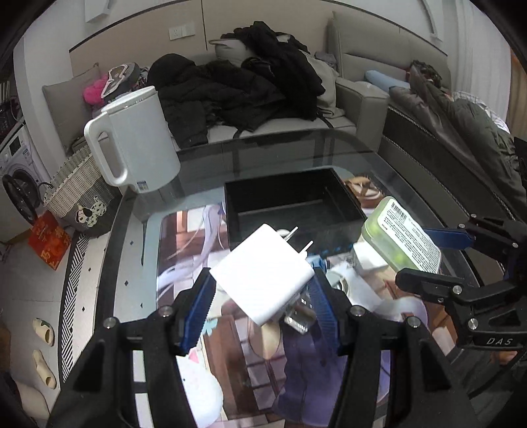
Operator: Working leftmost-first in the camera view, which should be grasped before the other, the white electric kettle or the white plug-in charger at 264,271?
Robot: the white electric kettle
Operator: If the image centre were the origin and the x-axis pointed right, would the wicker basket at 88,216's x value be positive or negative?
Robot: negative
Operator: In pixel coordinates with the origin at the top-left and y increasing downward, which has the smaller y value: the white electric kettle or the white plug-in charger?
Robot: the white electric kettle
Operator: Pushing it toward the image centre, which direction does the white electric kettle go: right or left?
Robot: right
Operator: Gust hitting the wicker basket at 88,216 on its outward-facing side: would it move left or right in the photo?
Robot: right
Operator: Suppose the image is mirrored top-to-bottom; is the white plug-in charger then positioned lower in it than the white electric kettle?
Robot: no
